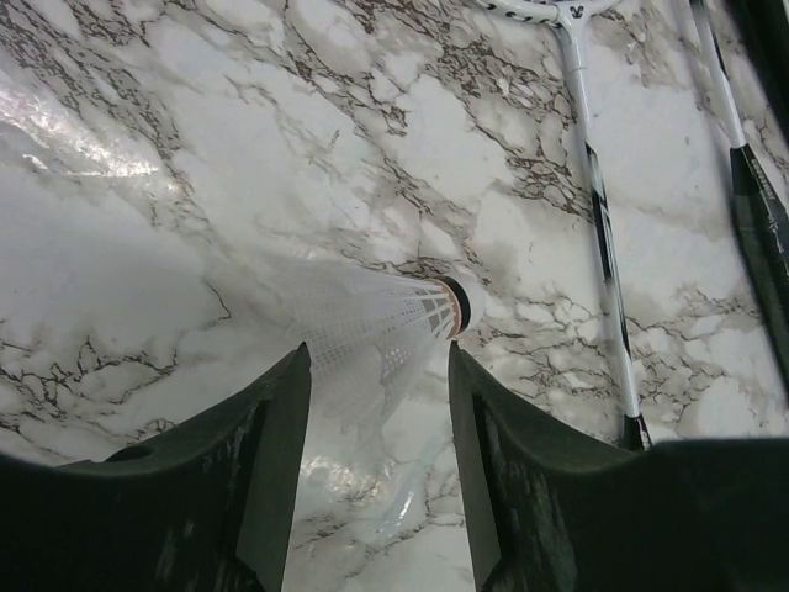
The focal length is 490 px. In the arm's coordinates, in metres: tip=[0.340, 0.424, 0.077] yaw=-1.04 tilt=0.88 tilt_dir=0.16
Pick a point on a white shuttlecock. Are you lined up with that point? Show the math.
White shuttlecock: at (371, 327)
Going straight down, the gripper lands at: (331, 339)
Error right in the image ≈ 0.015 m
Error up in the image ≈ 0.005 m
Image right, in the arm's axes = (cos(yaw), sin(yaw)) = (cos(-1.04), sin(-1.04)) = (0.506, -0.862)
Image up, in the arm's axes = (-sin(yaw), cos(yaw)) = (0.862, 0.506)
Move = error right × image right + error up × image up = 0.015 × (0.506, -0.862) + 0.005 × (0.862, 0.506) = (0.012, -0.010) m
New position = tip + move = (0.340, 0.424) + (0.012, -0.010) = (0.352, 0.414) m
Distance to move = √(0.012² + (-0.010)²) = 0.016 m
Lined up (within 0.02 m)? 0.016 < 0.02, so yes
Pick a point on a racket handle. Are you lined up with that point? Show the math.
Racket handle: at (760, 218)
Going straight down, the gripper lands at: (331, 339)
Error right in the image ≈ 0.261 m
Error up in the image ≈ 0.056 m
Image right, in the arm's axes = (cos(yaw), sin(yaw)) = (cos(-1.04), sin(-1.04)) = (0.506, -0.862)
Image up, in the arm's axes = (-sin(yaw), cos(yaw)) = (0.862, 0.506)
Move = error right × image right + error up × image up = 0.261 × (0.506, -0.862) + 0.056 × (0.862, 0.506) = (0.180, -0.197) m
New position = tip + move = (0.340, 0.424) + (0.180, -0.197) = (0.520, 0.227) m
Distance to move = √(0.180² + (-0.197)²) = 0.267 m
Lined up (within 0.02 m)? 0.267 ≥ 0.02, so no
